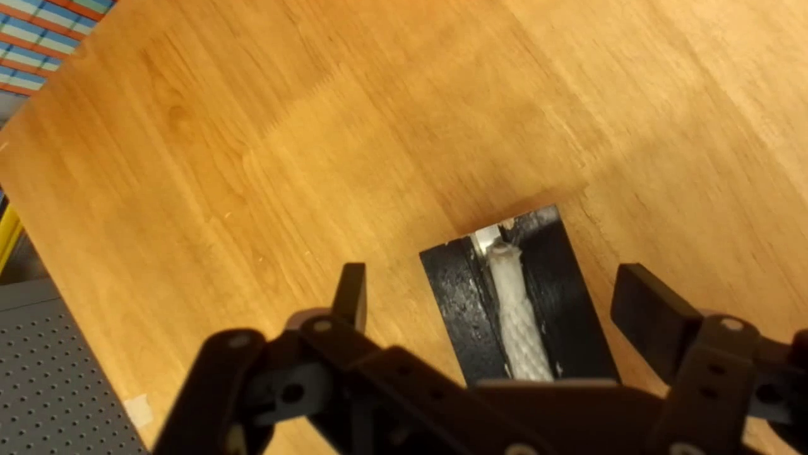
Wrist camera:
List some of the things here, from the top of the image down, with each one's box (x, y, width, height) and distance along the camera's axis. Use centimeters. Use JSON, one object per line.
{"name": "white braided rope", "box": [487, 241, 67, 141], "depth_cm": 21.5}
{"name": "gray perforated metal panel", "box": [0, 281, 145, 174], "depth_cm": 83.4}

